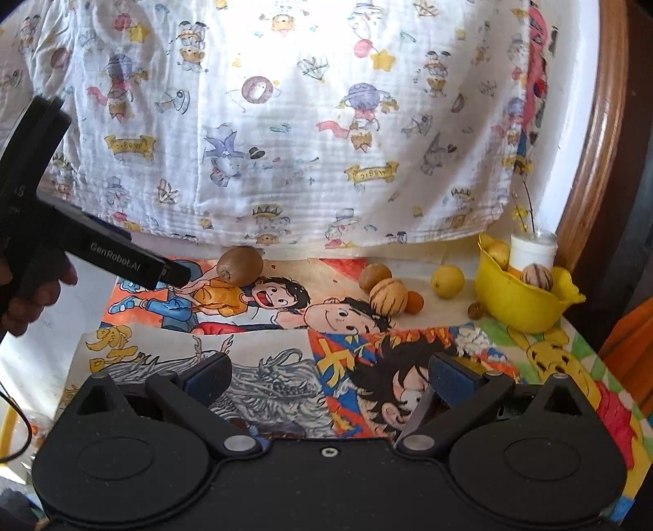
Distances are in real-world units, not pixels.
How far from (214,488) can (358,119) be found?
1.199 feet

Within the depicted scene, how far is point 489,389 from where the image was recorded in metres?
0.08

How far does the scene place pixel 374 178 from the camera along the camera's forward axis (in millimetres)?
368

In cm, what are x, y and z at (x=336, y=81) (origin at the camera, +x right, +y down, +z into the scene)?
(0.8, -22.7, 29.4)

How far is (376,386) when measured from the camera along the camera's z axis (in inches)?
11.80

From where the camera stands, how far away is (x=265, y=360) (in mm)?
292

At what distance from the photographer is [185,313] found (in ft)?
1.07

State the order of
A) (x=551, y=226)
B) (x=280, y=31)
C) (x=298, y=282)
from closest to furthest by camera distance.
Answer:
1. (x=280, y=31)
2. (x=298, y=282)
3. (x=551, y=226)

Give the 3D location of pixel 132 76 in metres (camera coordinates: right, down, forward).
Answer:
(-0.229, -0.240, 0.240)

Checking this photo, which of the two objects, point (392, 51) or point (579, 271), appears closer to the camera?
point (392, 51)

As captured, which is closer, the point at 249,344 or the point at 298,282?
the point at 249,344

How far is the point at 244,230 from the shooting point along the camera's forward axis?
370 mm

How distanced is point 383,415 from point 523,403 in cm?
21.9

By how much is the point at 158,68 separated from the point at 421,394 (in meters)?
0.47

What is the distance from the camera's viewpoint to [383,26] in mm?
267

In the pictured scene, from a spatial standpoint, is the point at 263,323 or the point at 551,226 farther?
the point at 551,226

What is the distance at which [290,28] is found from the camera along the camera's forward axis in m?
0.26

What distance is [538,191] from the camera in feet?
1.67

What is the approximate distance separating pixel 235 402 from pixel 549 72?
0.73 metres

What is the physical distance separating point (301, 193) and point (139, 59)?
27.1cm

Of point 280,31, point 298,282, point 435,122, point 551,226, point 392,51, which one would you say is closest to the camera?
point 280,31

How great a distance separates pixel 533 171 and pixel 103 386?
26.34 inches

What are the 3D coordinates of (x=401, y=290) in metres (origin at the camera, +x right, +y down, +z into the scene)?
(0.094, 0.011, 0.393)
